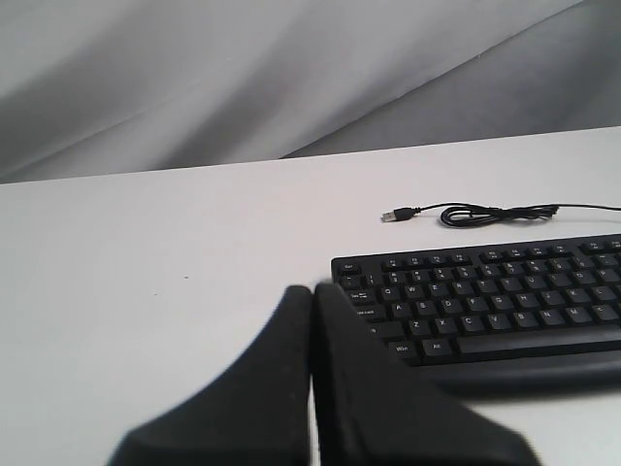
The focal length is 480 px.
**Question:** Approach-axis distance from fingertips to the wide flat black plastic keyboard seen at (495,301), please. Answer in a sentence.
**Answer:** In the pointing direction, the distance still to close between the jaws and the wide flat black plastic keyboard seen at (495,301) is 8.7 in.

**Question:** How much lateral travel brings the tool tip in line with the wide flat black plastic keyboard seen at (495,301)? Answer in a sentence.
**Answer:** The lateral move that lines the hand up with the wide flat black plastic keyboard seen at (495,301) is 5.6 in right.

